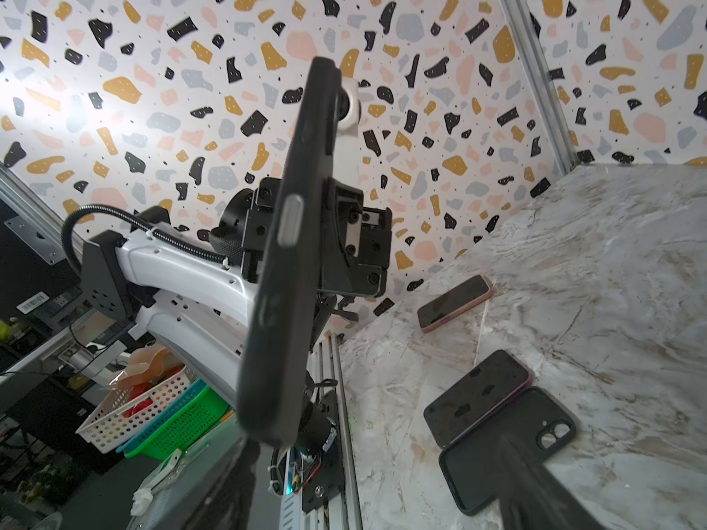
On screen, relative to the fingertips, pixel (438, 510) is lower.
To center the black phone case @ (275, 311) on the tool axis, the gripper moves 2 cm to the left and 5 cm up.
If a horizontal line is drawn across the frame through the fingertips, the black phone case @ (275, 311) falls above it.
